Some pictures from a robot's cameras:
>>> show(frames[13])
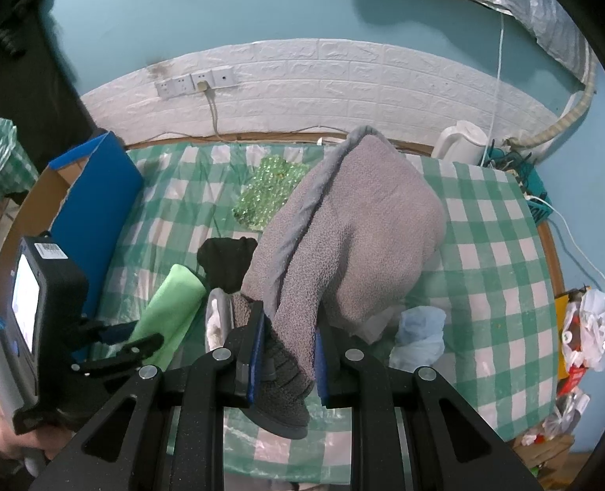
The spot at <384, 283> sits 13 centimetres from the camera.
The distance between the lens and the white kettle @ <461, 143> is 58 centimetres.
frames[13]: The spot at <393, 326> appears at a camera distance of 23 centimetres.
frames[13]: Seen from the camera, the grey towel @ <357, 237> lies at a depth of 13 centimetres.
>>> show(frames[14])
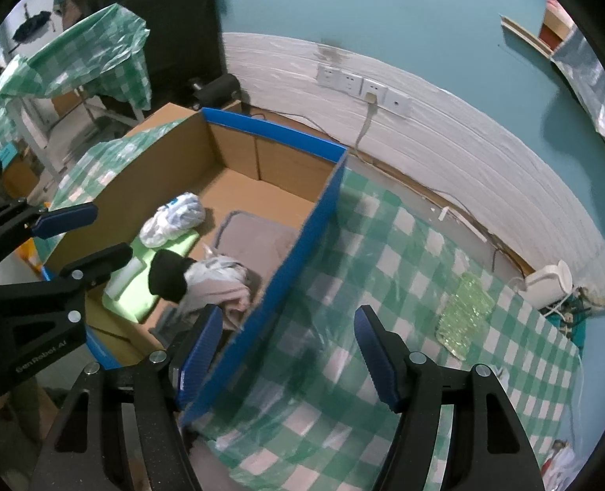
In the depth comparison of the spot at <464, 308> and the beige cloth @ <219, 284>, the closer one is the beige cloth @ <219, 284>.
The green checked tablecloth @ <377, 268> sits 28 centimetres from the camera.
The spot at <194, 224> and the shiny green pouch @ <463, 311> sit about 38 centimetres from each other.
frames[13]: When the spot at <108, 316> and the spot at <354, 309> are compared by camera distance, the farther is the spot at <108, 316>.
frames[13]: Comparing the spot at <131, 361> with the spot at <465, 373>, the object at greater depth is the spot at <465, 373>.
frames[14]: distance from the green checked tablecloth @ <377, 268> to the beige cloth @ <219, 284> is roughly 19 centimetres
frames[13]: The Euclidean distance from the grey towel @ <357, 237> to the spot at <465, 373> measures 22 centimetres.
